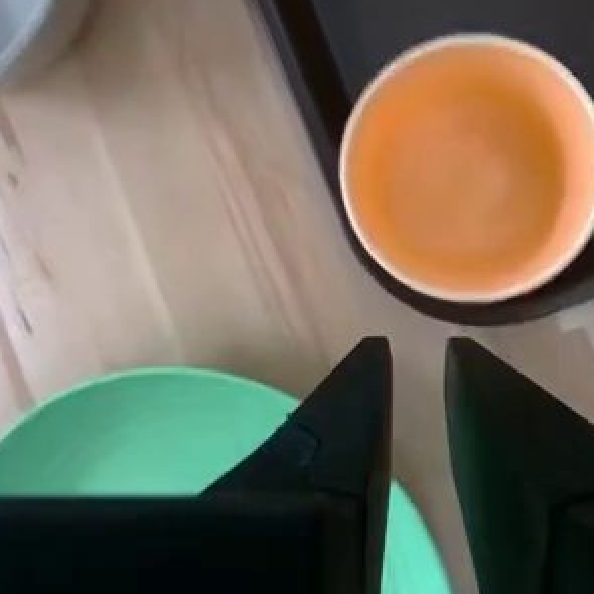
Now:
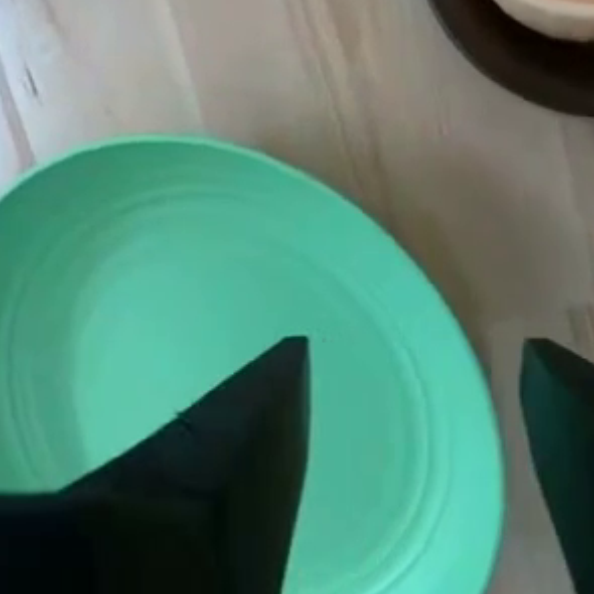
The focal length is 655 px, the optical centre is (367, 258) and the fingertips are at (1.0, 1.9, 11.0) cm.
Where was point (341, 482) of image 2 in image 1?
out of view
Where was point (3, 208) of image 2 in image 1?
[9, 443]
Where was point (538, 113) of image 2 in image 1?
[444, 323]
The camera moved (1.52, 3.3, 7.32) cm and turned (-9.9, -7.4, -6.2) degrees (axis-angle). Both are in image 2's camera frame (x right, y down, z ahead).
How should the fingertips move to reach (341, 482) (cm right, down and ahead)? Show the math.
Same point in image 1: out of view, so can't triangulate
Estimated depth ≈ 27.7 cm
Right of the camera = (x − centre x) × depth ÷ focal length = (341 − 367) × 27.7 ÷ 655 = -1.1 cm
Down from the camera = (y − centre y) × depth ÷ focal length = (482 − 258) × 27.7 ÷ 655 = 9.5 cm
From the fingertips = (right, down, depth) − fingertips = (-1.1, 9.5, 27.7) − (1.0, 1.9, 11.0) = (-2.1, 7.6, 16.7) cm
Between the fingers? no
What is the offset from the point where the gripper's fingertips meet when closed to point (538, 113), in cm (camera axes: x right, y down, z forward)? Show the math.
Same point in image 1: (444, 323)
Lens distortion: small
With the camera's turn undone = (444, 323) rotated by (9.9, 7.4, 6.2) degrees = (530, 223)
Parallax in y = 223 − 113 = 110 px
Pixels from centre = 223 − 258 = -35 px
Depth = (focal length × move down − pixels from centre × move ahead) ÷ parallax = (655 × 3.3 − (-35) × 7.32) ÷ 110 = (2161.5 − (-256.2)) ÷ 110 = 2417.7 ÷ 110 = 22.0 cm
Right of the camera = (x − centre x) × depth ÷ focal length = (538 − 367) × 22.0 ÷ 655 = 5.7 cm
Down from the camera = (y − centre y) × depth ÷ focal length = (113 − 258) × 22.0 ÷ 655 = -4.9 cm
From the fingertips = (right, down, depth) − fingertips = (5.7, -4.9, 22.0) − (1.0, 1.9, 11.0) = (4.7, -6.8, 11.0) cm
Between the fingers? no
